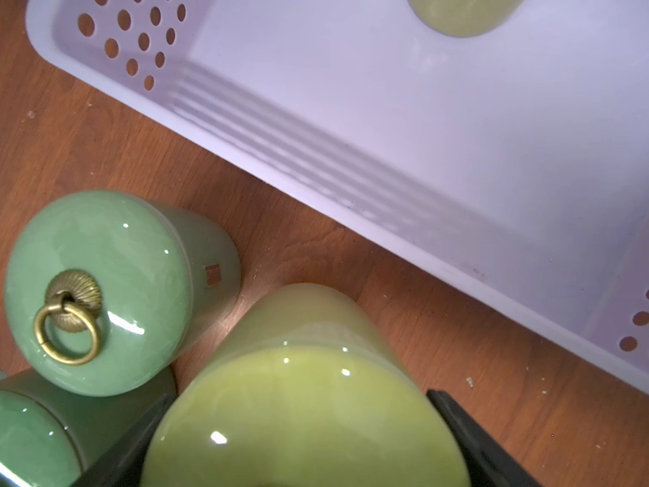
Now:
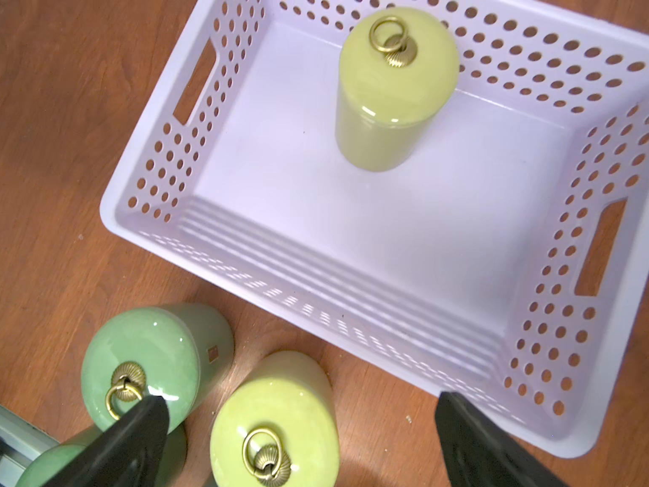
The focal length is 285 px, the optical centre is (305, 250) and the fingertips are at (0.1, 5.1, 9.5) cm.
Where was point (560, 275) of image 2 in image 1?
out of view
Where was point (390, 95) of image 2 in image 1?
out of view
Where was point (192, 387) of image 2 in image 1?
[180, 318]
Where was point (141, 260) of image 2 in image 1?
[115, 151]
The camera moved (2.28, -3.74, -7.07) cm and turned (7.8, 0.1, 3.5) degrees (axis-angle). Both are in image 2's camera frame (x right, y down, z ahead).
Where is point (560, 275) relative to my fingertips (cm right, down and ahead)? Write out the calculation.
Same point in image 1: out of view, so can't triangulate
Estimated depth ≈ 21.2 cm
Right of the camera ≈ 19.1 cm
Down from the camera ≈ 1.7 cm
From the fingertips = (right, down, depth) − fingertips = (19.1, 1.7, 21.2) − (0.1, 5.1, 9.5) = (19.0, -3.4, 11.7) cm
Is that point where the fingertips would close? no
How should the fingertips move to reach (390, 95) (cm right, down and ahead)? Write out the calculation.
Same point in image 1: out of view, so can't triangulate
Estimated depth ≈ 18.6 cm
Right of the camera ≈ 5.6 cm
Down from the camera ≈ -9.4 cm
From the fingertips = (right, down, depth) − fingertips = (5.6, -9.4, 18.6) − (0.1, 5.1, 9.5) = (5.5, -14.5, 9.1) cm
Is that point where the fingertips would close? no
